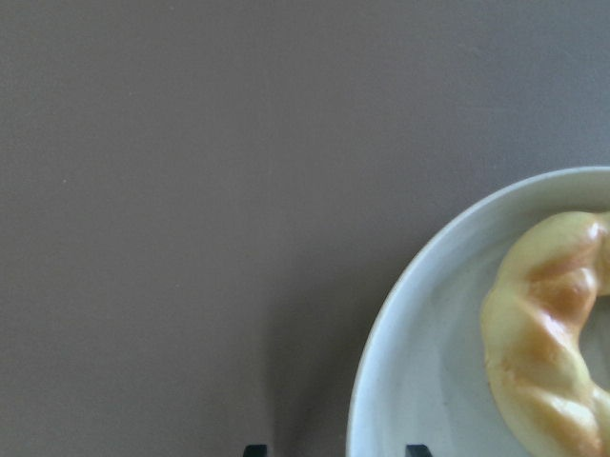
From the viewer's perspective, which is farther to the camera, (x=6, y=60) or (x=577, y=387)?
(x=6, y=60)

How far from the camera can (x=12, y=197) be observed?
0.549 ft

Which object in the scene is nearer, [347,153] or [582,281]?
[582,281]

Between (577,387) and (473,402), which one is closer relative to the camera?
(577,387)

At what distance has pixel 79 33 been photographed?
0.179 meters

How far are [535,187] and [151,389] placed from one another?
0.520 feet

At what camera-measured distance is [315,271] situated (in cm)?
17.4

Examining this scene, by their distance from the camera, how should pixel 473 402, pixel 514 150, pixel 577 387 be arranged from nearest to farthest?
pixel 577 387, pixel 473 402, pixel 514 150

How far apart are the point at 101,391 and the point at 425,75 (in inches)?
7.10

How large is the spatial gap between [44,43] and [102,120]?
40mm

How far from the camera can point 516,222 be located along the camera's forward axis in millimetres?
168

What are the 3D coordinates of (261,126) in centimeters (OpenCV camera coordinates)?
(-1.8, -4.3, 18.1)

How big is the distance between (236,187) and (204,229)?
21mm

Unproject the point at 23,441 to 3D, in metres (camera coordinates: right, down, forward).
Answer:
(-0.100, 0.075, 0.156)

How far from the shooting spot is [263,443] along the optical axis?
6.44 inches

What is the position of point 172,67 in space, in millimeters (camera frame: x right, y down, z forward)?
(-54, -67, 181)

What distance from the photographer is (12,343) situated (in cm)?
16.0

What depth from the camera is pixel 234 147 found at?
0.178 metres

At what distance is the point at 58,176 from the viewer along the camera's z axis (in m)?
0.170

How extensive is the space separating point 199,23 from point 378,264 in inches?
4.89

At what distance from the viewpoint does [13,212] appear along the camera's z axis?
0.546ft

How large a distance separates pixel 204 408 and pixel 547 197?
0.149 meters

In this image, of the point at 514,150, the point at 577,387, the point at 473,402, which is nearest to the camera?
the point at 577,387
